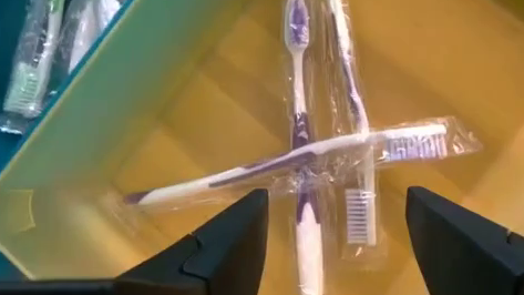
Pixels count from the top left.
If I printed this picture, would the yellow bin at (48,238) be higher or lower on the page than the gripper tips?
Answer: The yellow bin at (48,238) is lower in the picture.
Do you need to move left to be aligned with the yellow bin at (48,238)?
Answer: Yes
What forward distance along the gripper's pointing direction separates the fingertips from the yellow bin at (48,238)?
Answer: The yellow bin at (48,238): 4.7 cm.
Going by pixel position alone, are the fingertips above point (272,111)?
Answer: No.
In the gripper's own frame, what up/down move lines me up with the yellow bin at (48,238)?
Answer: Shift 5.0 cm down.
